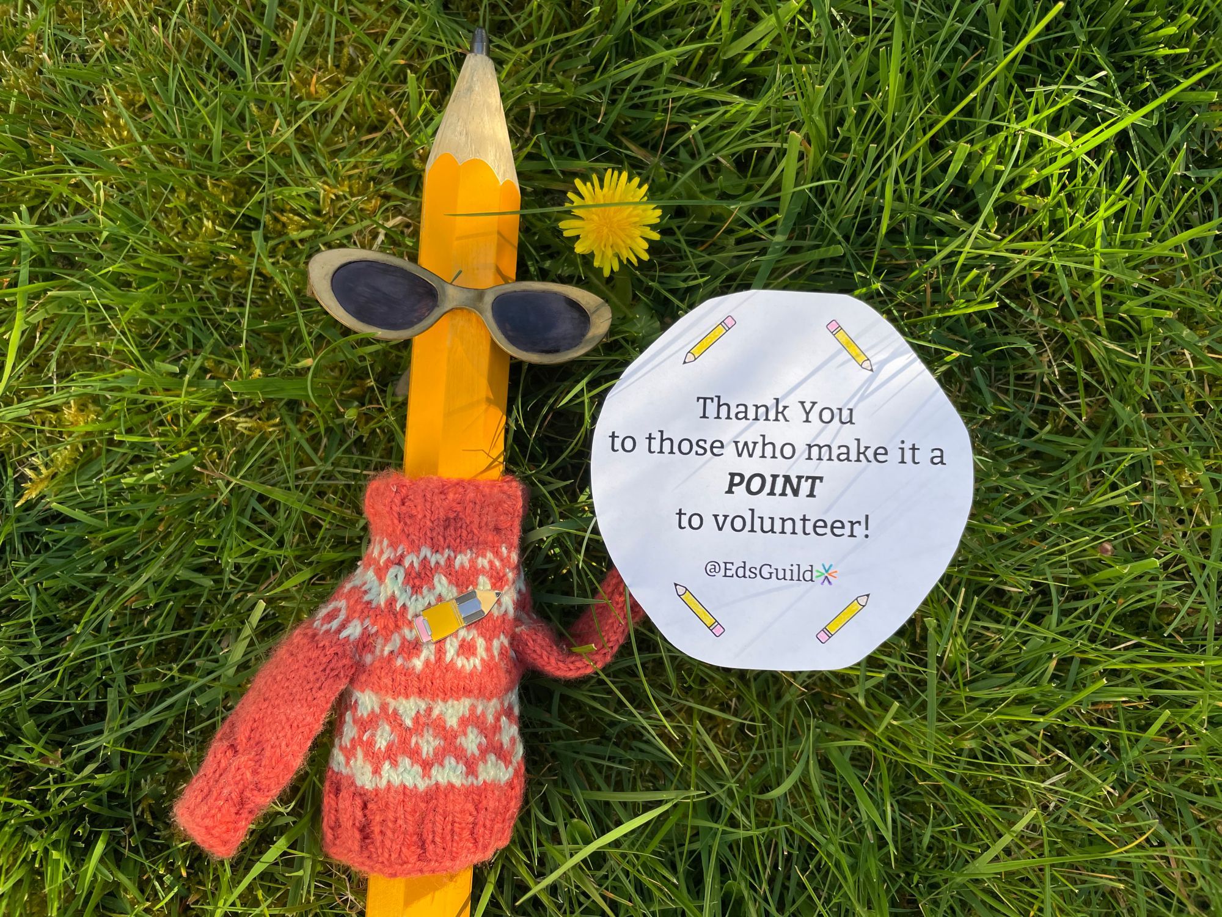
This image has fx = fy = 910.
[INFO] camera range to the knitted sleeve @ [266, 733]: 36 cm.
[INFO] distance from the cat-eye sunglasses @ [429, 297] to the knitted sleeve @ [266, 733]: 19 cm.
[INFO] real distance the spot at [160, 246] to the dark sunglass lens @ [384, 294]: 16 cm.
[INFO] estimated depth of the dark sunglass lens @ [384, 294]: 37 cm.
